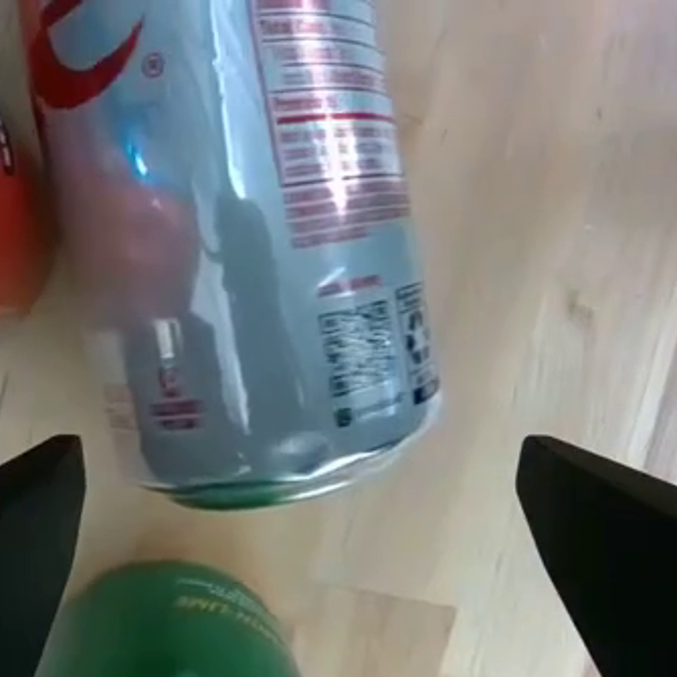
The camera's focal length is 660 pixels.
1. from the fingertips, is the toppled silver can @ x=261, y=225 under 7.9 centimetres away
Yes.
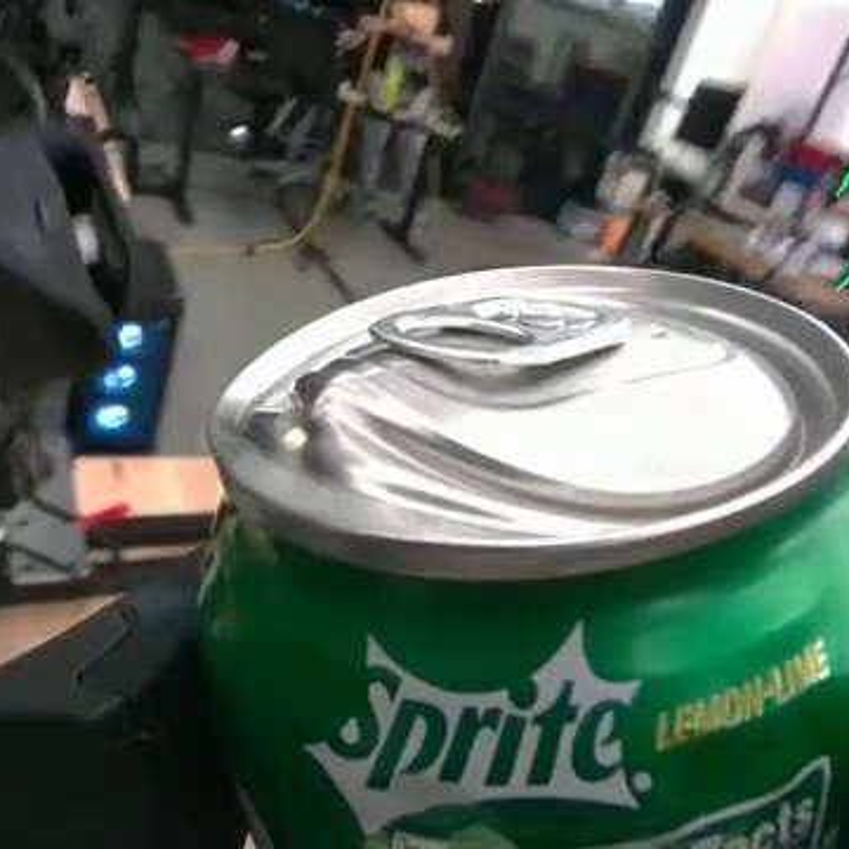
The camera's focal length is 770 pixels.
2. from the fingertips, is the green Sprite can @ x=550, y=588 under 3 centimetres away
No.
